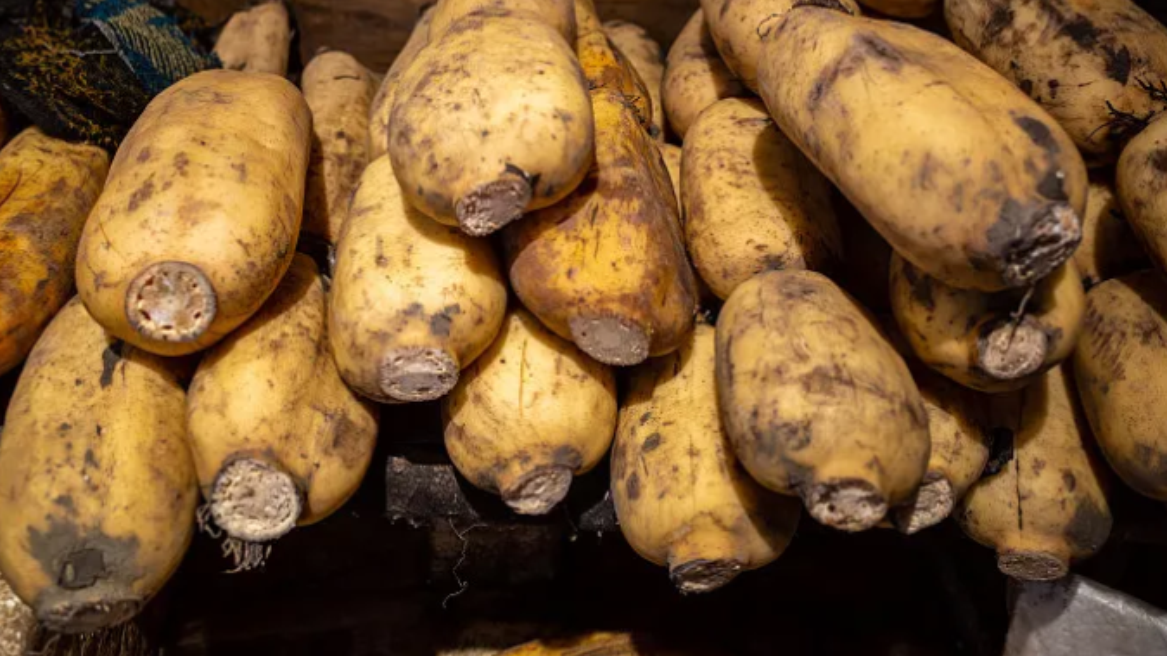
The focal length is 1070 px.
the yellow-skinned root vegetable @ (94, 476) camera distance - 22.0 inches
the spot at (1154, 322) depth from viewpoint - 24.5 inches
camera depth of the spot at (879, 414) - 21.5 inches
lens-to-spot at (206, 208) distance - 22.9 inches
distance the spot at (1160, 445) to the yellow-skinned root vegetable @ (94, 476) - 22.6 inches
